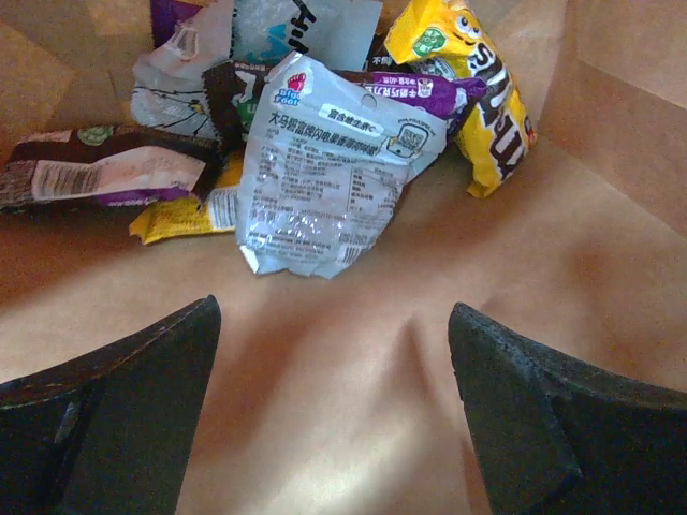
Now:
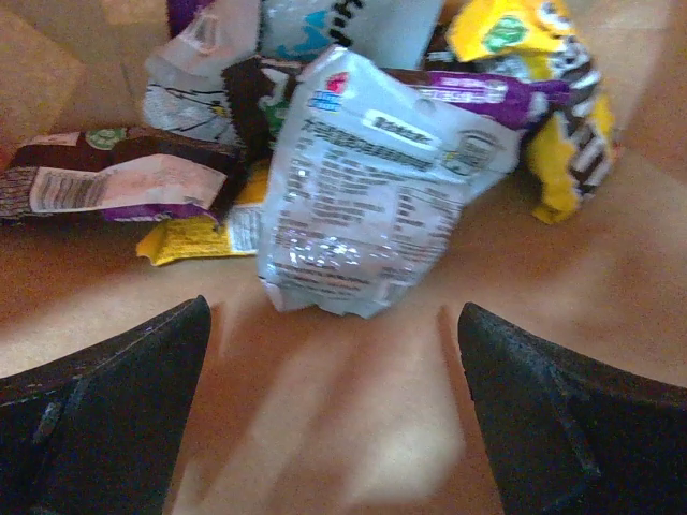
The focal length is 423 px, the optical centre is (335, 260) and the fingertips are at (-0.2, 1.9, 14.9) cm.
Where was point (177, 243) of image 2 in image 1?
[165, 222]
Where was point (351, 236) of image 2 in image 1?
[314, 209]
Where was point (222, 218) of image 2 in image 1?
[204, 199]
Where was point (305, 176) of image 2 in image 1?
[274, 161]
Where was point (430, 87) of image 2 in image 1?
[373, 85]
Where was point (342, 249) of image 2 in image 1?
[307, 220]
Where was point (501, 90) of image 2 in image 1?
[429, 86]
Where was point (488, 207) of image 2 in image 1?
[430, 187]
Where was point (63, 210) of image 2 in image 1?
[62, 197]
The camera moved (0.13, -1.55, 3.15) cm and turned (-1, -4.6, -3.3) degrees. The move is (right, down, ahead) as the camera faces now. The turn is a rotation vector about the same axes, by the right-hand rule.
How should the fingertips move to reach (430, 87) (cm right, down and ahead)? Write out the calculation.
In image 1: (373, 85)
Lens distortion: small, but the parallax is too slight for a reliable depth
Estimated depth ≈ 15.1 cm
Right of the camera = (x - centre x) * depth / focal length = (430 - 335) * 15.1 / 423 = 3.4 cm
Down from the camera = (y - centre y) * depth / focal length = (87 - 260) * 15.1 / 423 = -6.2 cm
From the fingertips = (right, down, depth) - fingertips = (3.4, -6.2, 15.1) - (-0.2, 1.9, 14.9) = (3.6, -8.1, 0.2) cm
Between the fingers? no
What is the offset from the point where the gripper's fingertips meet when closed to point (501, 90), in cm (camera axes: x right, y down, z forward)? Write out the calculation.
In image 1: (429, 86)
Lens distortion: small, but the parallax is too slight for a reliable depth
Estimated depth ≈ 15.2 cm
Right of the camera = (x - centre x) * depth / focal length = (501 - 335) * 15.2 / 423 = 6.0 cm
Down from the camera = (y - centre y) * depth / focal length = (90 - 260) * 15.2 / 423 = -6.1 cm
From the fingertips = (right, down, depth) - fingertips = (6.0, -6.1, 15.2) - (-0.2, 1.9, 14.9) = (6.2, -8.0, 0.3) cm
Between the fingers? no
